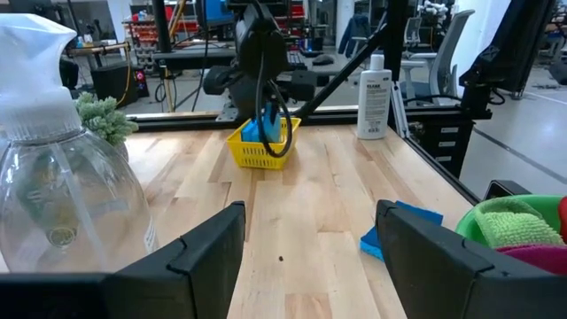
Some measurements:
From the camera's view, to reach the blue sponge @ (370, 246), which way must the yellow basket @ (251, 156) travel horizontally? Right
Compared with the blue sponge, is the yellow basket @ (251, 156) down or up in the picture? Up
Benchmarked against the yellow basket @ (251, 156), is the blue sponge farther or closer from the viewer's standpoint? Closer
